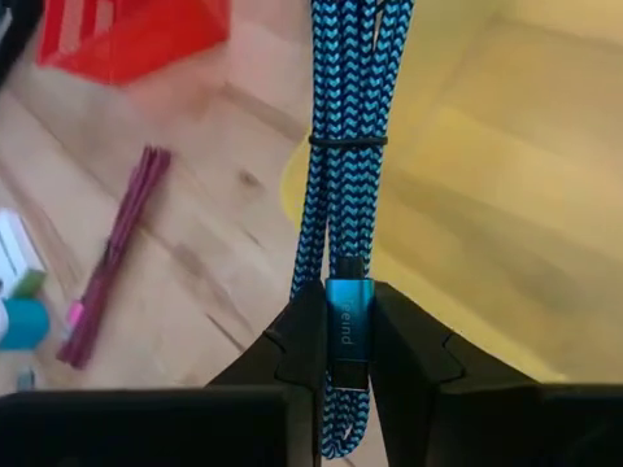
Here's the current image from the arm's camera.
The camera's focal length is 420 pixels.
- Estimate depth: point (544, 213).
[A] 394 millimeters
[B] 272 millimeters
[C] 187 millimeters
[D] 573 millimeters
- [C] 187 millimeters
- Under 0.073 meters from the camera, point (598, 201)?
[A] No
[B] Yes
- [A] No
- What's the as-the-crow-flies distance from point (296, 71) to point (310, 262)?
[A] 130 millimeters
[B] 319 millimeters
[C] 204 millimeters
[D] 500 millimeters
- [C] 204 millimeters
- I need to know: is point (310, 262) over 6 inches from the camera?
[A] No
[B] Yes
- [A] No
